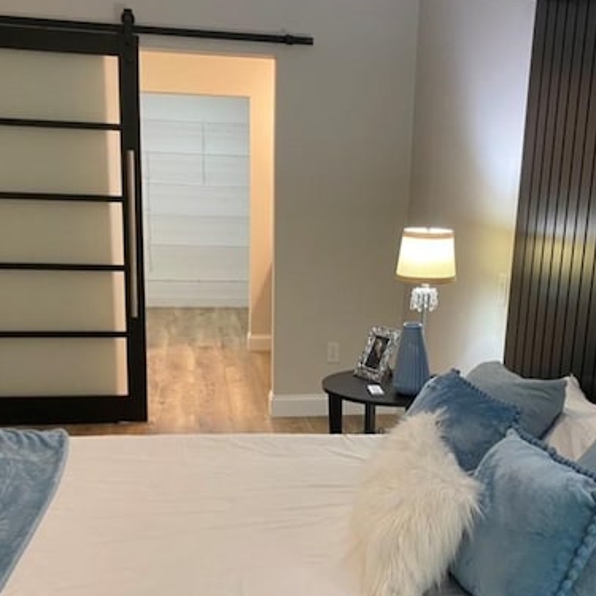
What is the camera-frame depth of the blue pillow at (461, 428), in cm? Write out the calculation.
Edge pixels: (426, 382), (494, 444)
Real size parallel to the image plane ~ 23.4 cm
Size in the image = sqrt((494 - 426)**2 + (444 - 382)**2) = 92 px
Focal length ~ 740 px
Distance from the camera = focal length * real size / size in the image = 740 * 23.4 / 92 = 188.2 cm
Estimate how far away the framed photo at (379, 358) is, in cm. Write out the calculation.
Edge pixels: (391, 328), (369, 381)
Real size parallel to the image plane ~ 25.5 cm
Size in the image = sqrt((391 - 369)**2 + (381 - 328)**2) = 57 px
Distance from the camera = focal length * real size / size in the image = 740 * 25.5 / 57 = 331.1 cm
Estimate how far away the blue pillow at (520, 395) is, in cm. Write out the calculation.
Edge pixels: (465, 377), (565, 402)
Real size parallel to the image plane ~ 28.9 cm
Size in the image = sqrt((565 - 465)**2 + (402 - 377)**2) = 103 px
Distance from the camera = focal length * real size / size in the image = 740 * 28.9 / 103 = 207.6 cm
